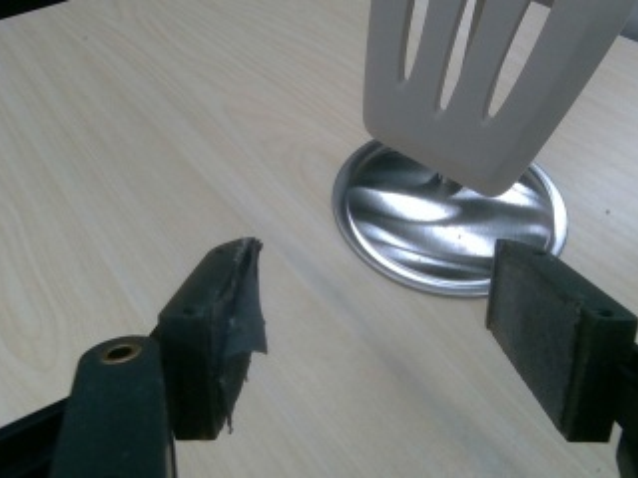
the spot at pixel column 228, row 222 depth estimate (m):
0.273
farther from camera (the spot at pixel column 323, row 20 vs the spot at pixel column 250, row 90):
spot at pixel column 323, row 20
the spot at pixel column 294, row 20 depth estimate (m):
0.435
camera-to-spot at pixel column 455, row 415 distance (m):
0.197
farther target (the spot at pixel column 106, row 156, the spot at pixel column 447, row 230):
spot at pixel column 106, row 156
